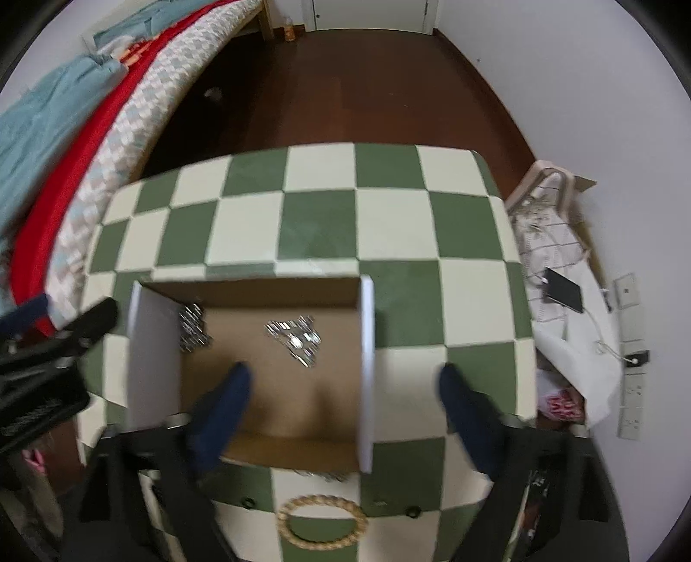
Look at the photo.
pixel (174, 212) camera distance: 26 cm.
pixel (365, 478)/pixel (466, 312) farther from lens: Pixel (466, 312).
depth to pixel (465, 476): 18 cm.
true distance pixel (404, 191) to pixel (255, 467): 30 cm.
point-to-point distance pixel (466, 312)–pixel (283, 433): 19 cm.
farther target (pixel (404, 191), pixel (283, 433)): Pixel (404, 191).
